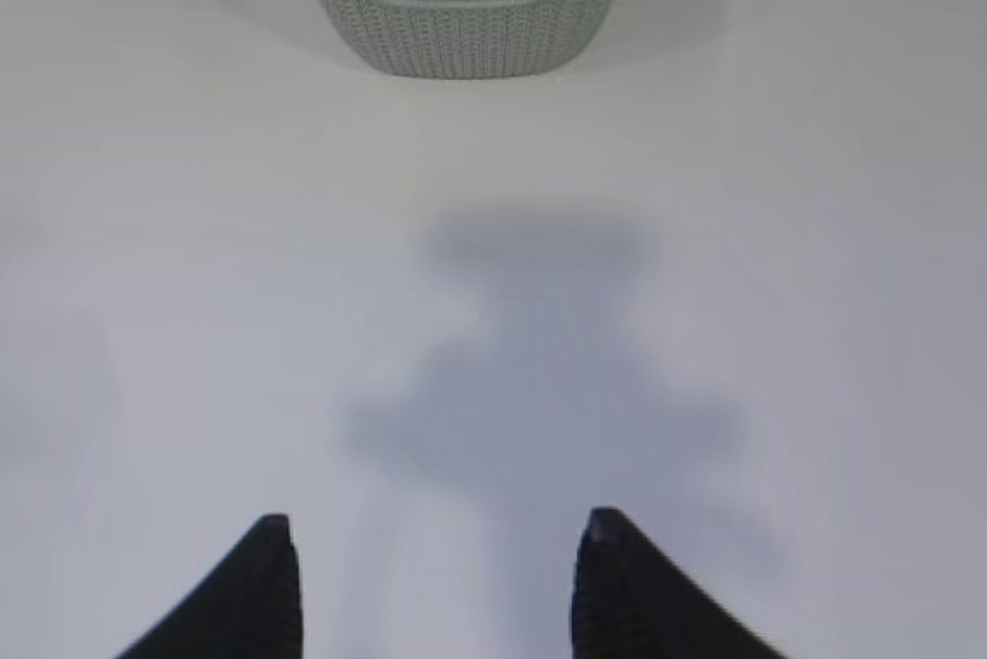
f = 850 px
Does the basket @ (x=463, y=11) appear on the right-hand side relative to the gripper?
yes
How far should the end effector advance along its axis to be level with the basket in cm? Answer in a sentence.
That'd be 30.6 centimeters.
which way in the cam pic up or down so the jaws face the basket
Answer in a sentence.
Shift up, then it points at the basket.
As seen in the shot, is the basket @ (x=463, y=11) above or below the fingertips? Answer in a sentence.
In the shot, the basket @ (x=463, y=11) is above the fingertips.
